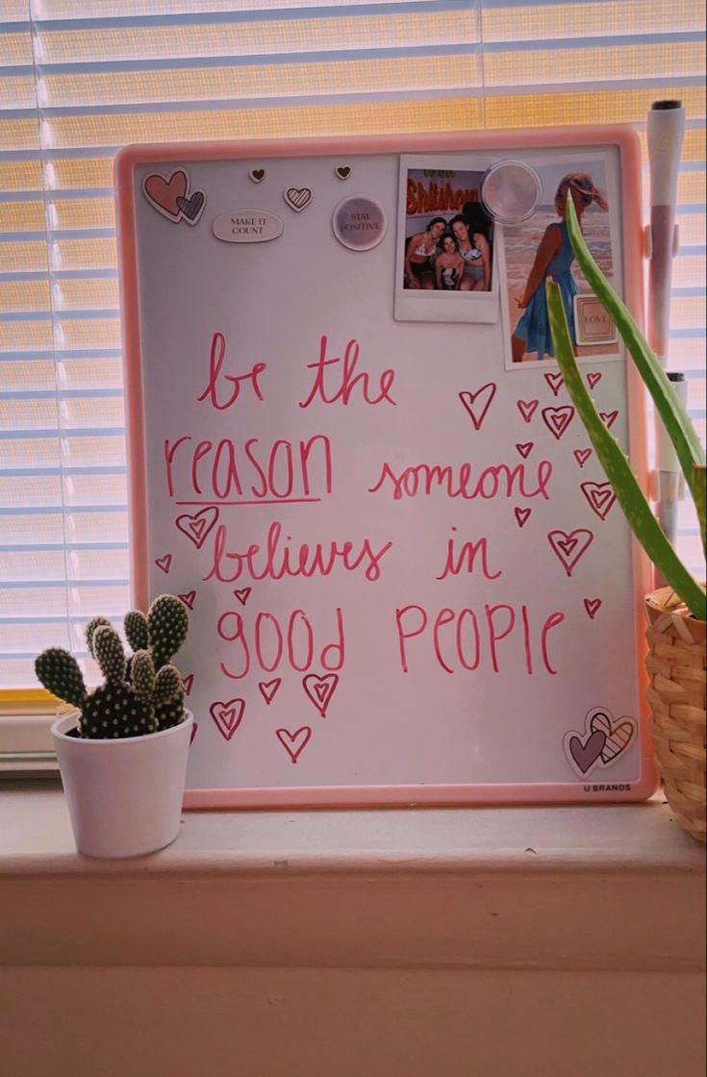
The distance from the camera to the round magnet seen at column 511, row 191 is 30.7 in.
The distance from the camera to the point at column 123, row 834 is 29.0 in.
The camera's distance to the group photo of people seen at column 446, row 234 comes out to 30.8 in.
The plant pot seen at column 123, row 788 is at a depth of 28.6 in.
